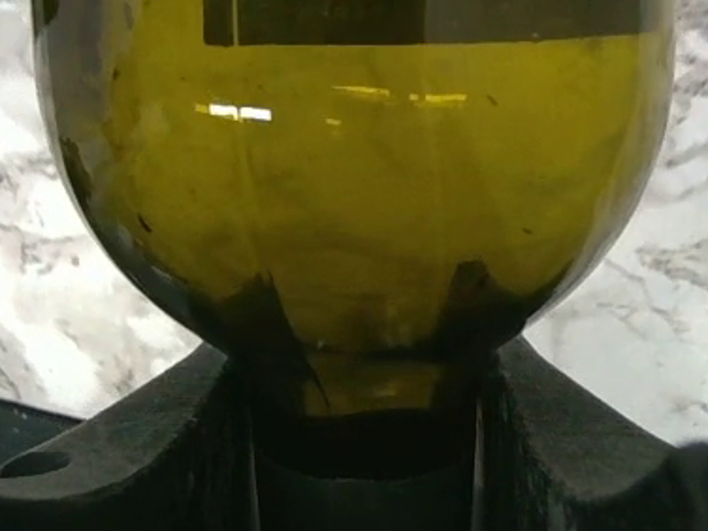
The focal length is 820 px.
<question>depth of the point at (x=407, y=181)
(in m)</question>
<answer>0.076 m.</answer>
<question>depth of the point at (x=434, y=155)
(in m)</question>
<answer>0.075 m.</answer>
<question>depth of the point at (x=324, y=407)
(in m)</question>
<answer>0.096 m.</answer>
<question>depth of the point at (x=255, y=132)
(in m)</question>
<answer>0.075 m.</answer>
